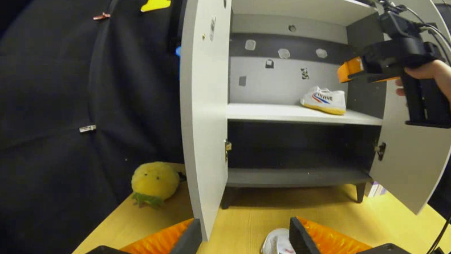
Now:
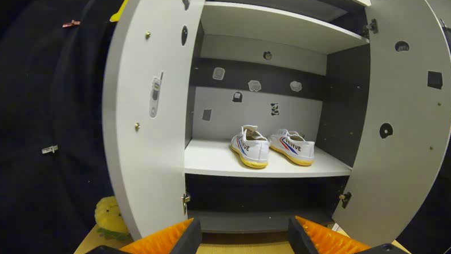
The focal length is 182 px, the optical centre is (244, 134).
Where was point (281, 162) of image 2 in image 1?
[315, 114]
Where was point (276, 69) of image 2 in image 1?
[301, 39]
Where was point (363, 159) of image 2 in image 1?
[391, 112]
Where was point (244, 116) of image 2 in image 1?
[277, 80]
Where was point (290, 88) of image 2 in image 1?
[316, 55]
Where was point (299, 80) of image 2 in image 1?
[323, 48]
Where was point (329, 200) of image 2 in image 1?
[364, 157]
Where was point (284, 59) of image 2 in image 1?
[308, 31]
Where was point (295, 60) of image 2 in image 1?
[318, 31]
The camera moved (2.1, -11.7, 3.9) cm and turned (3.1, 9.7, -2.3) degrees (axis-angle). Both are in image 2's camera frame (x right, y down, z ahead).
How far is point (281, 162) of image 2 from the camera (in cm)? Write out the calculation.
Match in image 1: (315, 114)
Lens distortion: too large to triangulate
Depth by eye ≈ 47.8 cm
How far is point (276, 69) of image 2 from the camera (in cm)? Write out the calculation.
Match in image 1: (301, 39)
Lens distortion: too large to triangulate
Depth by eye ≈ 63.5 cm
